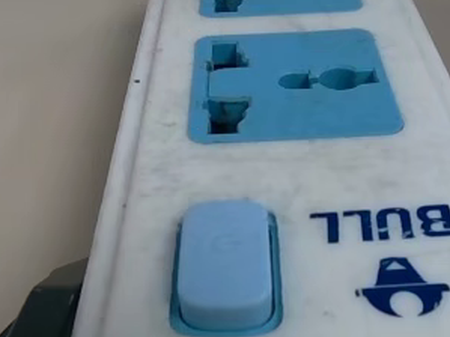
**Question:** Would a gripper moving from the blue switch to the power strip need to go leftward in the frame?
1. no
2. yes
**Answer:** 1. no

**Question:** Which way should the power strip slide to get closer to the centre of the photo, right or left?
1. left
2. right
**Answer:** 1. left

